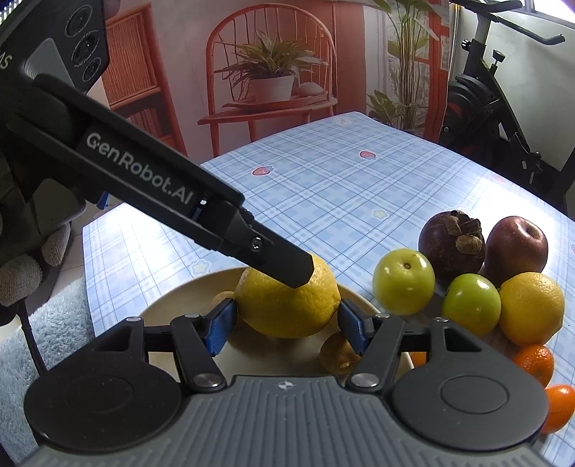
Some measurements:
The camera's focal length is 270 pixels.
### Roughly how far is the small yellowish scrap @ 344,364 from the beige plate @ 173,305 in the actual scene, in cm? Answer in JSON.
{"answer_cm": 12.7}

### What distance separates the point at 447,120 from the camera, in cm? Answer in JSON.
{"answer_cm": 95.9}

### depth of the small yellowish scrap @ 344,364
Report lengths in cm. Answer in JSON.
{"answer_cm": 13.2}

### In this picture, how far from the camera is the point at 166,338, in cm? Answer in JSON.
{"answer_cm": 8.2}

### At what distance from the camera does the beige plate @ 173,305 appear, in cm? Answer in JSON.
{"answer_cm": 18.3}

